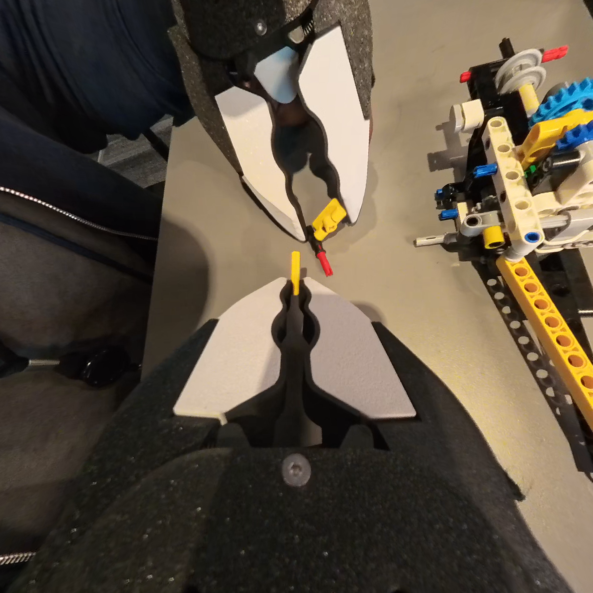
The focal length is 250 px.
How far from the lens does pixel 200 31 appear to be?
12.0 cm

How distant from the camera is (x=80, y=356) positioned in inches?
7.06

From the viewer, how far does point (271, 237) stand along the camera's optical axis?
18.9cm

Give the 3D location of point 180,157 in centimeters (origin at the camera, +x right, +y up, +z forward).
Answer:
(-11.7, 14.1, 25.2)

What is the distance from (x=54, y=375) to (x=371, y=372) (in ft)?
0.693

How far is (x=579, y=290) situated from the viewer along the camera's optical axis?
0.111 metres

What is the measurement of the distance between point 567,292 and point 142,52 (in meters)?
0.348

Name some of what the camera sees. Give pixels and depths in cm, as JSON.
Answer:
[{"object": "red pin", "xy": [325, 266], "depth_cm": 16.2}]

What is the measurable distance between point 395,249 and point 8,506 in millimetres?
268

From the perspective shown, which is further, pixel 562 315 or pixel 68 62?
pixel 68 62

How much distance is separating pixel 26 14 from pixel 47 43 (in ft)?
0.059

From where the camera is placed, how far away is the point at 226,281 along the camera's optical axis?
0.188m

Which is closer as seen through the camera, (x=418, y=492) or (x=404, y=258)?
(x=418, y=492)

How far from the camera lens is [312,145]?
0.674 feet

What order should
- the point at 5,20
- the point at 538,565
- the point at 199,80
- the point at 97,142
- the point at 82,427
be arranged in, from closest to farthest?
the point at 538,565
the point at 199,80
the point at 82,427
the point at 5,20
the point at 97,142

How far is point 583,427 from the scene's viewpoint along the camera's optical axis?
0.101 m

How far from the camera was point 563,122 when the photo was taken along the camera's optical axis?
96mm

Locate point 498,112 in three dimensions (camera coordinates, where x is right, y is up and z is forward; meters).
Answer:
(0.101, 0.092, 0.124)
